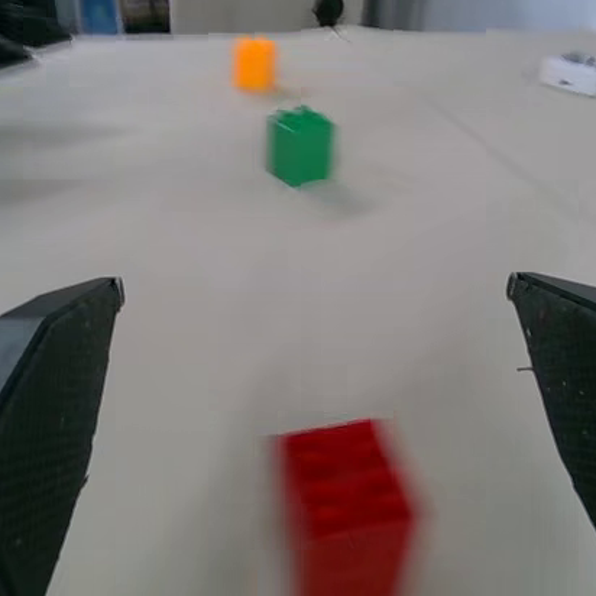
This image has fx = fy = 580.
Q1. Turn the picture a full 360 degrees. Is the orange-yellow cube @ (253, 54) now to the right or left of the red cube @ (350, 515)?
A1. left

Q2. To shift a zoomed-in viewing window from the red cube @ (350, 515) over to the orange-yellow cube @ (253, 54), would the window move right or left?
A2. left

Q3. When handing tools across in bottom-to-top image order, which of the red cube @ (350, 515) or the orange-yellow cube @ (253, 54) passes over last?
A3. the orange-yellow cube

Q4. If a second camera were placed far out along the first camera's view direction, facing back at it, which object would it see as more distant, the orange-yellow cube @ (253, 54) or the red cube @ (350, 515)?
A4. the red cube

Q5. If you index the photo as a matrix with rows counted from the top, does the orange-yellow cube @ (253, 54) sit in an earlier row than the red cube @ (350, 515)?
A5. yes

